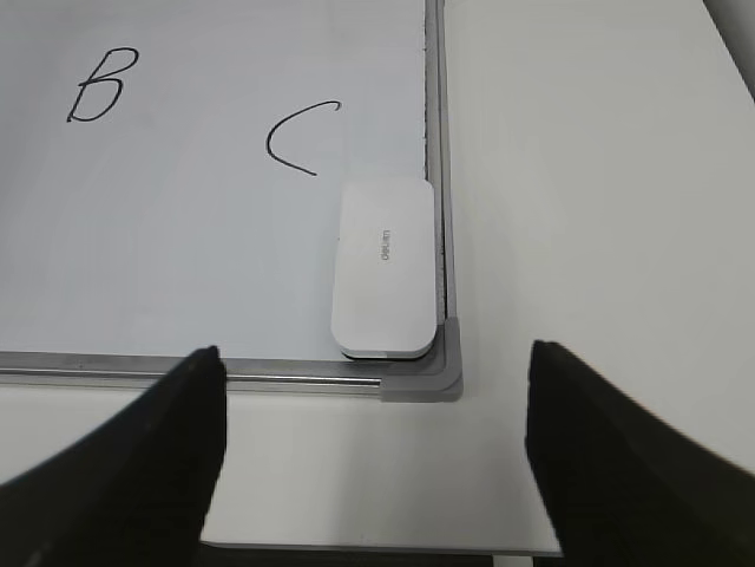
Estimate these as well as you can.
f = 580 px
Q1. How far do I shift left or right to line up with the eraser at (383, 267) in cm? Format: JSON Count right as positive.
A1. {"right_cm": 1.0}

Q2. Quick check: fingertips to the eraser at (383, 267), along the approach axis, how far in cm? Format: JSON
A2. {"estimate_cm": 21.9}

